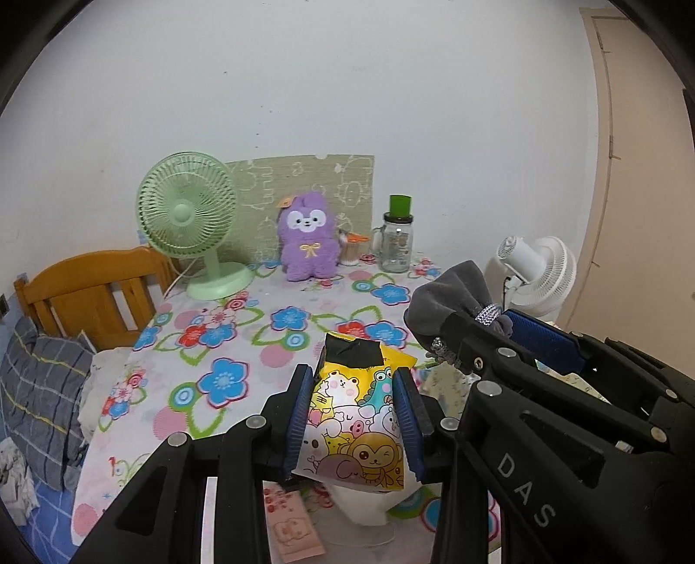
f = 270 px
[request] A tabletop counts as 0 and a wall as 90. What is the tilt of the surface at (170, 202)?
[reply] About 82 degrees.
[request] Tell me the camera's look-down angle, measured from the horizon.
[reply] About 27 degrees.
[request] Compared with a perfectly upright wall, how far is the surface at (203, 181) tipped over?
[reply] About 6 degrees.
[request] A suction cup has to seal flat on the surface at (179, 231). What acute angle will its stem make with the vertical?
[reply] About 74 degrees.
